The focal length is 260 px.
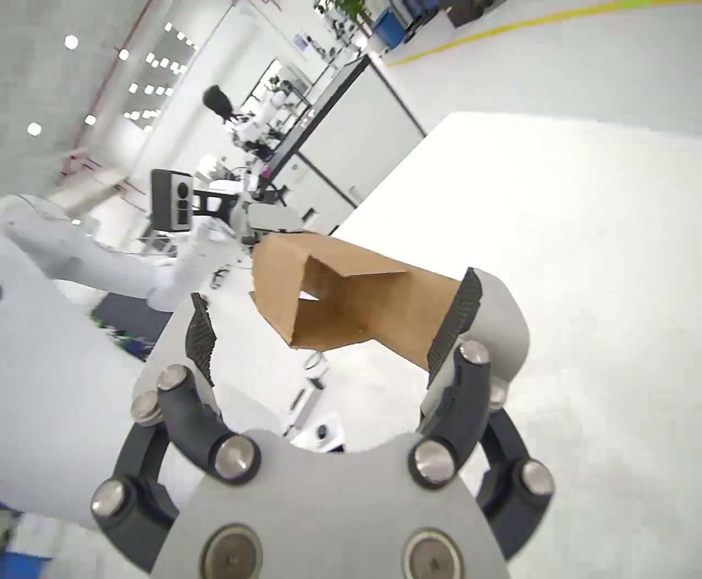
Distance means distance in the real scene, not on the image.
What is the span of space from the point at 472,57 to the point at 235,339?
11.948 feet

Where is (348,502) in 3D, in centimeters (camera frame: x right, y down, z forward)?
(0.2, 4.4, 5.1)

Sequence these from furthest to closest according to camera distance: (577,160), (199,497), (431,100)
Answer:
(431,100), (577,160), (199,497)

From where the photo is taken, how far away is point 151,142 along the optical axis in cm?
556.9

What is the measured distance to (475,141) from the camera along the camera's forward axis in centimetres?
54.7

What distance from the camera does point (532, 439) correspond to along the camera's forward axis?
0.24m

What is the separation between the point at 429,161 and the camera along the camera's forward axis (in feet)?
2.12

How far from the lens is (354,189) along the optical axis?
1015 millimetres

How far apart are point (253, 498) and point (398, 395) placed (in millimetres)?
358

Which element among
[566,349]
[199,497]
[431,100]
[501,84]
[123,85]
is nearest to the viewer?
[199,497]

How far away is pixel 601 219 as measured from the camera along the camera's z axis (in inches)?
11.39

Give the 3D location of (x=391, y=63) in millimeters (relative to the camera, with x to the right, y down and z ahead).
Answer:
(905, -3755, 4315)

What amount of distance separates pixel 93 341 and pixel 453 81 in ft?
10.46

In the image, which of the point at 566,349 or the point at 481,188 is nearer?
the point at 566,349

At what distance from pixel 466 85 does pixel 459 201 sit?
8.046ft

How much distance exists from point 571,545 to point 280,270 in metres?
0.33

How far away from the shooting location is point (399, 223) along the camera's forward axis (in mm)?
598

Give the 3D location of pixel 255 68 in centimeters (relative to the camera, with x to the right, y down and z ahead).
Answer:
(-176.4, -456.9, 541.0)

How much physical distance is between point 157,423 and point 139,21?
6700 mm

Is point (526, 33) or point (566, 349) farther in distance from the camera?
point (526, 33)

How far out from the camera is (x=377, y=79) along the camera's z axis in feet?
2.70

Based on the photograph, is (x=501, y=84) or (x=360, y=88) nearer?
(x=360, y=88)

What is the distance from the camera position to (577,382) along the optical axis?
23.6 centimetres
